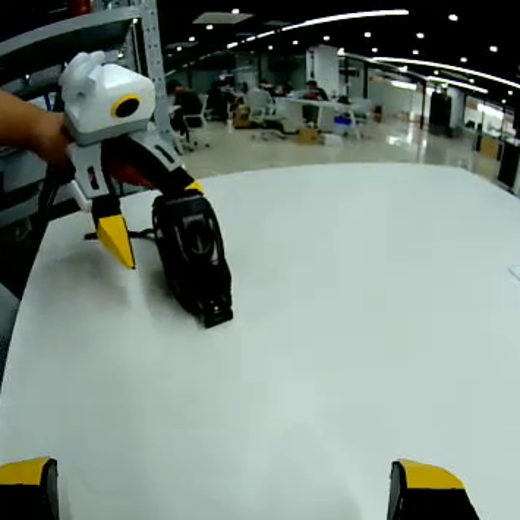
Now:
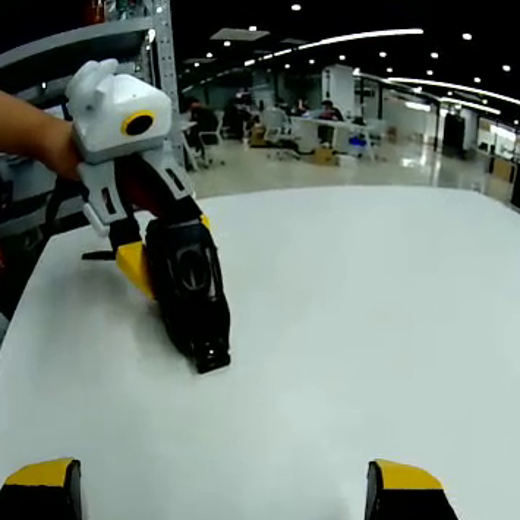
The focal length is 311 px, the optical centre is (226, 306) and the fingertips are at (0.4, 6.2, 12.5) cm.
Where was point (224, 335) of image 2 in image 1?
[226, 293]
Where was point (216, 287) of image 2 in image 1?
[218, 252]
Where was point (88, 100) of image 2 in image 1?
[80, 87]
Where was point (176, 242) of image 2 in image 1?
[182, 212]
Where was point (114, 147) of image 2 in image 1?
[105, 128]
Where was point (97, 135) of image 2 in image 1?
[89, 118]
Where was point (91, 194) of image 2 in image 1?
[77, 172]
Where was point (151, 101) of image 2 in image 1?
[138, 85]
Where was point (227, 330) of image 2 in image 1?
[229, 290]
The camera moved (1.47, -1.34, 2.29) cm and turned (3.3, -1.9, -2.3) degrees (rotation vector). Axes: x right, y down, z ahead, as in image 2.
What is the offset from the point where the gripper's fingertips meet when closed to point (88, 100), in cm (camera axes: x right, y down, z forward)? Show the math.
Match in image 1: (80, 87)
Lens distortion: too large to triangulate
Estimated depth ~ 18.8 cm
Right of the camera ~ -10.9 cm
Down from the camera ~ -16.4 cm
Offset = (right, down, depth) - fingertips = (-10.9, -16.4, 18.8) - (0.4, 6.2, 12.5) = (-11.3, -22.6, 6.3) cm
If I closed now, would that point be between the fingertips? no
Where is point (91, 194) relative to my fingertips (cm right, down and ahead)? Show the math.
Match in image 1: (77, 172)
Lens distortion: too large to triangulate
Estimated depth ~ 24.2 cm
Right of the camera ~ -11.9 cm
Down from the camera ~ -9.9 cm
Offset = (right, down, depth) - fingertips = (-11.9, -9.9, 24.2) - (0.4, 6.2, 12.5) = (-12.3, -16.1, 11.7) cm
If I closed now, would that point be between the fingertips? no
